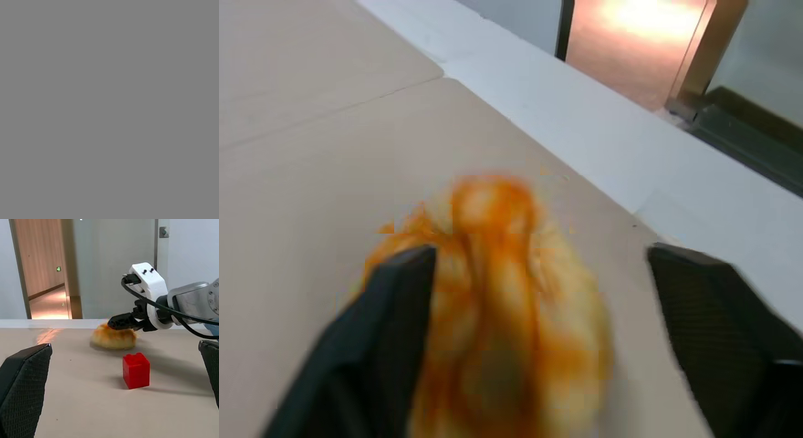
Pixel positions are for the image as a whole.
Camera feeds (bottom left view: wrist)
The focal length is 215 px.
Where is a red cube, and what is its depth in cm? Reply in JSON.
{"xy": [136, 370], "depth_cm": 28.9}
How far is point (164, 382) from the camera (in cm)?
31.0
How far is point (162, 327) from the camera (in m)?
0.355
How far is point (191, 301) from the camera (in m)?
0.299
